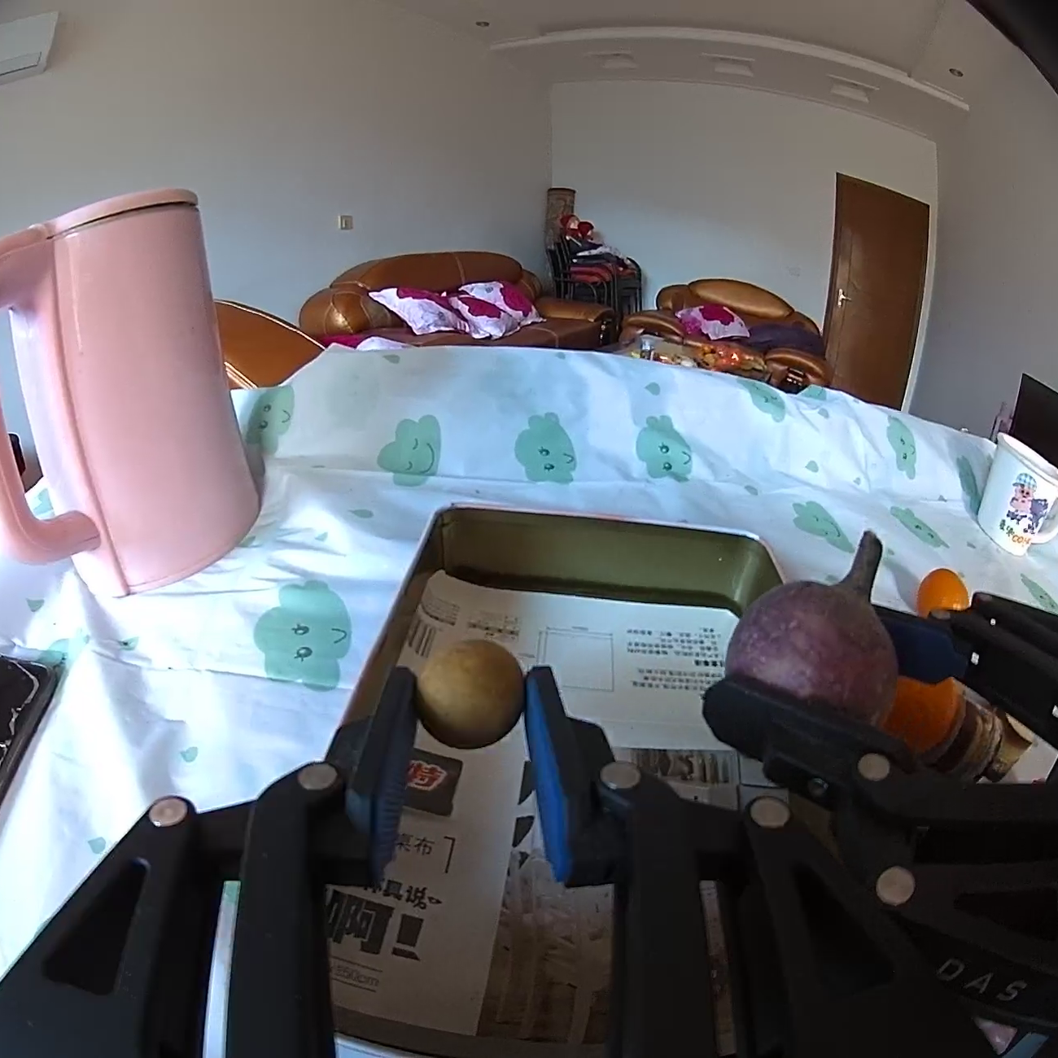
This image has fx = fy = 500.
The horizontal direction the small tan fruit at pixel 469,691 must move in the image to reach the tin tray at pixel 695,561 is right.
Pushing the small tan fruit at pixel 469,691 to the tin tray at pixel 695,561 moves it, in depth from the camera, farther
